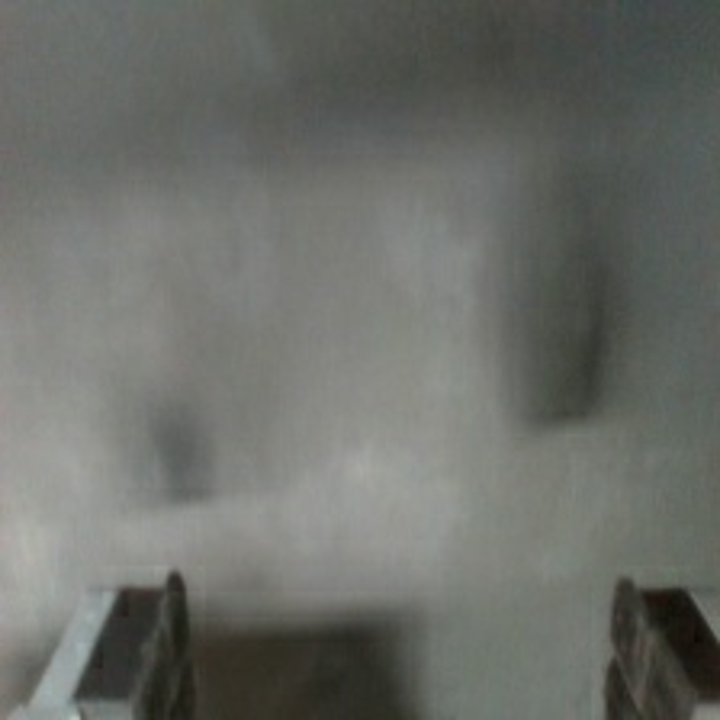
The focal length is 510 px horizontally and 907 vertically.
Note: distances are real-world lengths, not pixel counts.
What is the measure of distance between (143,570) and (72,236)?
1.47 inches

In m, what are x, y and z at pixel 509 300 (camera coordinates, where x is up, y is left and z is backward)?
(0.005, -0.024, -0.086)

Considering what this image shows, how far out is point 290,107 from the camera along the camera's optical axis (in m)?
0.074

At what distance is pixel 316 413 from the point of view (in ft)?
0.290

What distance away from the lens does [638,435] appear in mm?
97

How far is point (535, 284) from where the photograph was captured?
0.086 metres

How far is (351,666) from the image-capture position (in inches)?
4.20

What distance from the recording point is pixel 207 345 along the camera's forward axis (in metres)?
0.083

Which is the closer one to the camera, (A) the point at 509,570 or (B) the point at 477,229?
(B) the point at 477,229

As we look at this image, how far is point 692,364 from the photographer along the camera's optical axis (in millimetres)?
94

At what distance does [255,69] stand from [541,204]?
46 millimetres

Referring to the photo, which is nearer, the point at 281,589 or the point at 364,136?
the point at 364,136

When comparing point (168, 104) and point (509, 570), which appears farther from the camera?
point (509, 570)

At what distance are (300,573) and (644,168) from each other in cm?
7.2

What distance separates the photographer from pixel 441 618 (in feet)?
0.346

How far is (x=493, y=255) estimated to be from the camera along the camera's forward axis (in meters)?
0.083

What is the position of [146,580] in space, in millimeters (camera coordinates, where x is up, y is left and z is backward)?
(-24, 41, -95)

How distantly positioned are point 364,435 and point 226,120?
38mm

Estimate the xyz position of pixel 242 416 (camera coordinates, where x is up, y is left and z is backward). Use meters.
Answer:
(-0.006, 0.021, -0.087)

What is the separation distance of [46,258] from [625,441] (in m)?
0.101

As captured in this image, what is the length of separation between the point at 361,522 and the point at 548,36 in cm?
5.6
